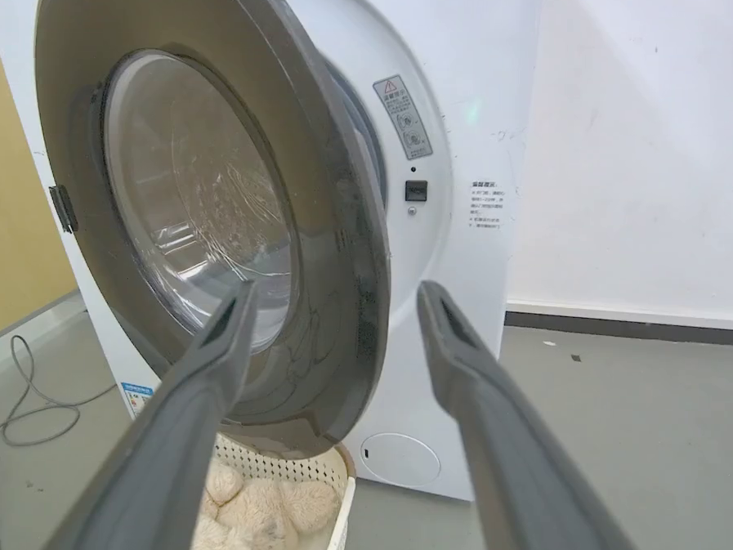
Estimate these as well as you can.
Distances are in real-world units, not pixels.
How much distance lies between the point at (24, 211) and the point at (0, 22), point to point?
Around 72.5 centimeters.
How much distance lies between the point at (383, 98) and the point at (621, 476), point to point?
Around 68.4 centimeters.
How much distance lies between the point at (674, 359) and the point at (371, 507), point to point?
Around 73.7 centimeters.
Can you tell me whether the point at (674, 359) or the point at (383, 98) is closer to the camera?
The point at (383, 98).
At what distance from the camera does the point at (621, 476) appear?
Around 66.1 centimeters.
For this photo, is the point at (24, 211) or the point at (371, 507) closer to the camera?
The point at (371, 507).
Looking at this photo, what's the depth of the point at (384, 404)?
Around 53.9 centimeters.
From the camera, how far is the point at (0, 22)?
Around 41.6 centimeters.
